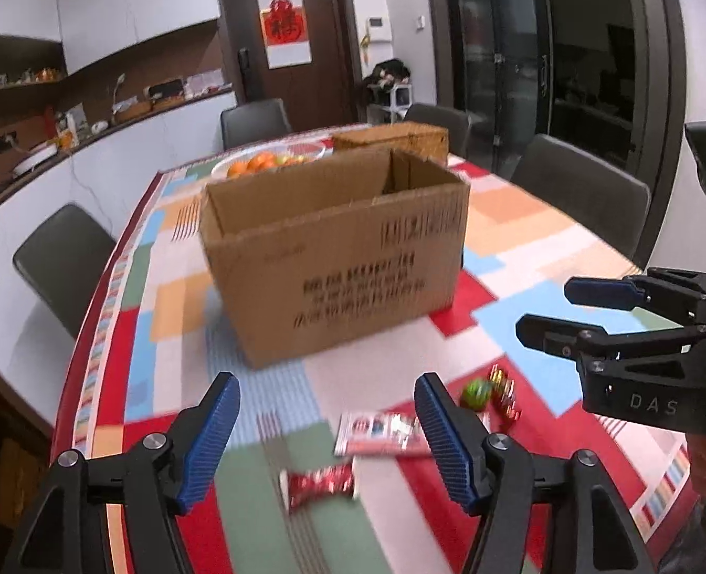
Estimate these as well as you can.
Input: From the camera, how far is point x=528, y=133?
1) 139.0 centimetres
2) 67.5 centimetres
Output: 1) 139.0 centimetres
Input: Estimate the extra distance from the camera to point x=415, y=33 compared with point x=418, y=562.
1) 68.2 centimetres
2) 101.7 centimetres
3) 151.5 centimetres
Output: 3) 151.5 centimetres
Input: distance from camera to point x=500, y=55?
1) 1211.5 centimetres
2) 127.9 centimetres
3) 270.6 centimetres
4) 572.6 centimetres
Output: 2) 127.9 centimetres
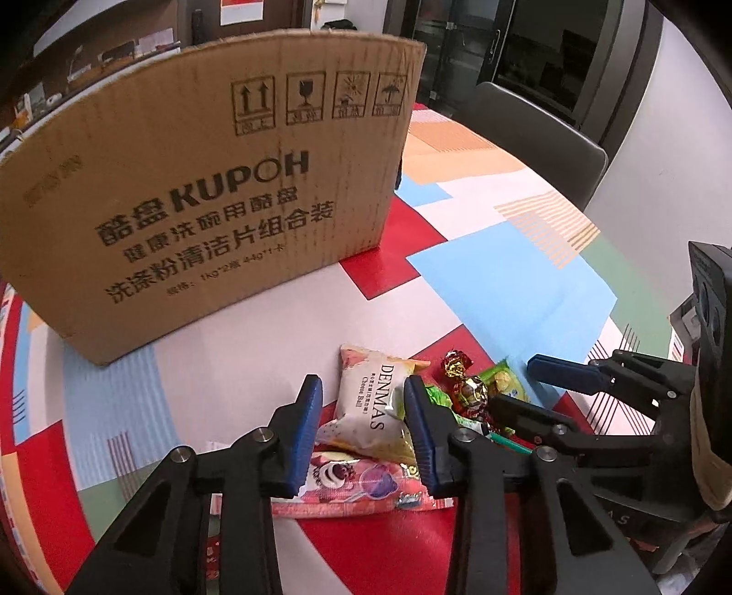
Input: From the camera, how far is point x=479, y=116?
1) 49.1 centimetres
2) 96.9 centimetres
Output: 1) 49.1 centimetres
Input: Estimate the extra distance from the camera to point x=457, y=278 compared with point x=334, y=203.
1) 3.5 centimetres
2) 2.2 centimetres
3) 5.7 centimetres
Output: 3) 5.7 centimetres
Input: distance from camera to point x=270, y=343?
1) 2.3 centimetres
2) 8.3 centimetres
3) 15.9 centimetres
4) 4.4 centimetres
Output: 3) 15.9 centimetres
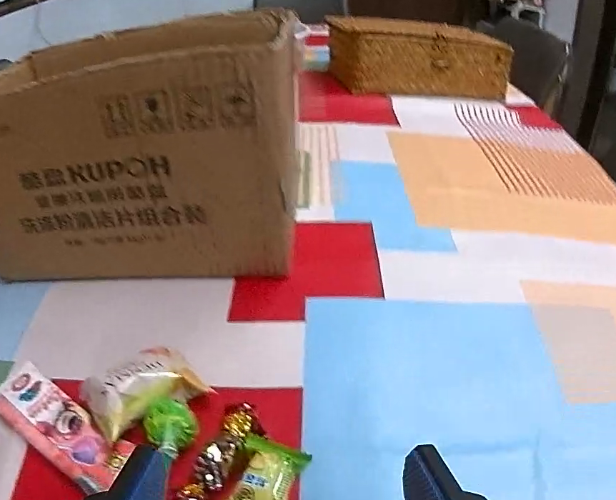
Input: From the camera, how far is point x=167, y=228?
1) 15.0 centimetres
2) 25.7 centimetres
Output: 2) 25.7 centimetres
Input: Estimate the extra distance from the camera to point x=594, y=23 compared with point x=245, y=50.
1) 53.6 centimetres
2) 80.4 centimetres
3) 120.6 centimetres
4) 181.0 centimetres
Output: 3) 120.6 centimetres
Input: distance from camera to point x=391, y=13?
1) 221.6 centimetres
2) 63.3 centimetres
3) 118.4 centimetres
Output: 1) 221.6 centimetres
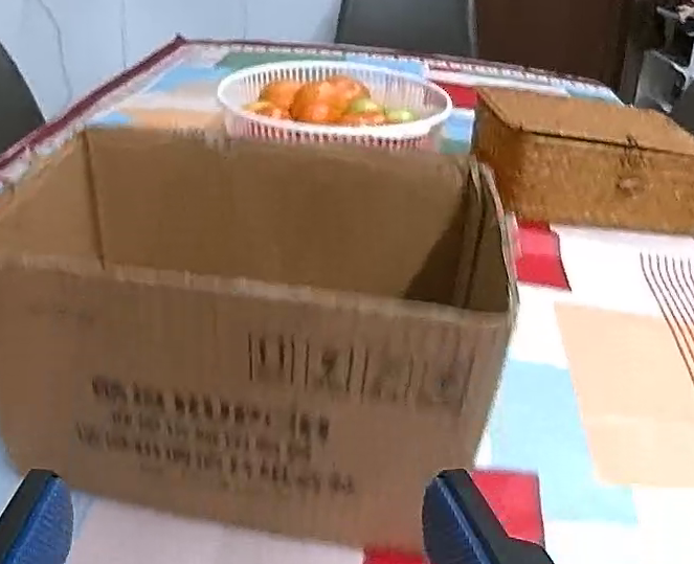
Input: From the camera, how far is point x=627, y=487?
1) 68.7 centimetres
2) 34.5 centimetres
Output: 2) 34.5 centimetres
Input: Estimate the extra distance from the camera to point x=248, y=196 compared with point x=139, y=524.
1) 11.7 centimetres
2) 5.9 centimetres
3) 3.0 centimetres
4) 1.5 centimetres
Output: 2) 5.9 centimetres
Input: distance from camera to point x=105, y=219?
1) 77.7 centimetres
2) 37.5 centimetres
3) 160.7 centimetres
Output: 2) 37.5 centimetres
